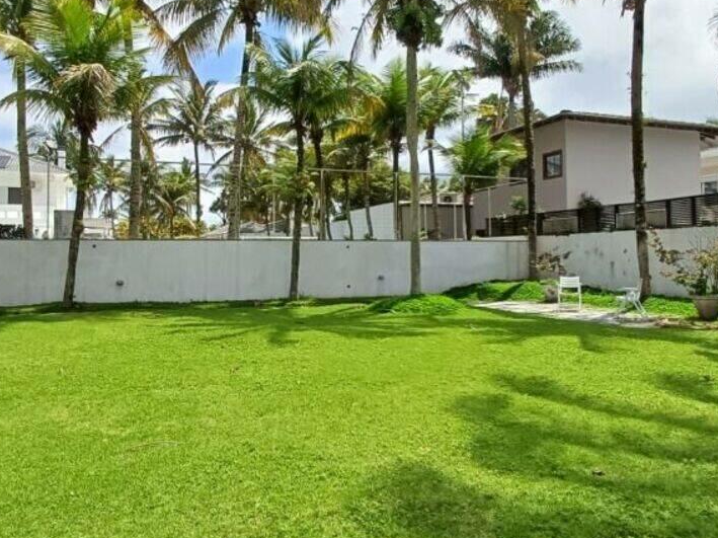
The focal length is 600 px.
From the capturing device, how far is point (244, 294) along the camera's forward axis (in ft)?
53.8

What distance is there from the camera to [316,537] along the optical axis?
299 cm

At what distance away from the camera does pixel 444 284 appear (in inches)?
722

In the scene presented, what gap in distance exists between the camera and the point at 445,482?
3.61m

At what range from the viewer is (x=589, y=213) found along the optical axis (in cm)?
1745

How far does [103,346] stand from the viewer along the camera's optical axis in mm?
8374

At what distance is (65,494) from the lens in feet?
11.3

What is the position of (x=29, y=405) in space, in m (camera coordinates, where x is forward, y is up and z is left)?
(5.27, -1.18, 2.89)

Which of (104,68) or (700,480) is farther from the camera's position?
(104,68)

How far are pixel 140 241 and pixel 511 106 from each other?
17174mm

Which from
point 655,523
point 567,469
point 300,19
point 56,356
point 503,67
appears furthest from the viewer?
point 503,67

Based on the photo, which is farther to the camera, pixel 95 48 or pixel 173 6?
pixel 173 6

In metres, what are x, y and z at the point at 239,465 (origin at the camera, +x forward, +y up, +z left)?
(3.90, -1.24, 0.77)

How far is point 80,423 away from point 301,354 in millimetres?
3274

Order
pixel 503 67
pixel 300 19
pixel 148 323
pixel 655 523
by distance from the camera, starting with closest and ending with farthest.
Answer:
1. pixel 655 523
2. pixel 148 323
3. pixel 300 19
4. pixel 503 67

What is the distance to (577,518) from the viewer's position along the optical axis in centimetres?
316

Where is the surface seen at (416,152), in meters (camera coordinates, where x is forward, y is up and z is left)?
(14.31, 2.83, -1.38)

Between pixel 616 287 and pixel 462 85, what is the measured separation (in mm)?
10350

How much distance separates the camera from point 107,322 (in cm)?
1121

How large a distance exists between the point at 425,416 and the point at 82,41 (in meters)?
11.8

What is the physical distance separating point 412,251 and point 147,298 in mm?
6937

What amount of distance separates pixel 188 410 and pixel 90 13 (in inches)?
431

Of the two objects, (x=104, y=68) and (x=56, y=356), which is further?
(x=104, y=68)
